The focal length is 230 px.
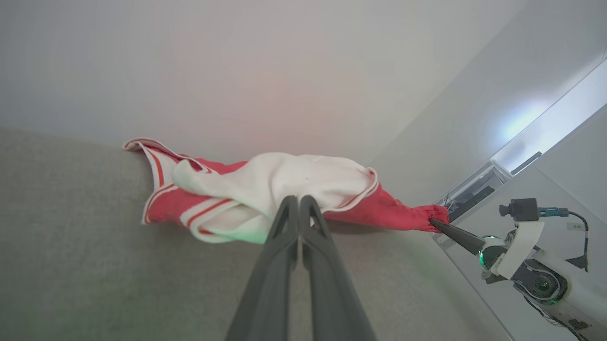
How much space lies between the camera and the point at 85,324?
12.3 cm
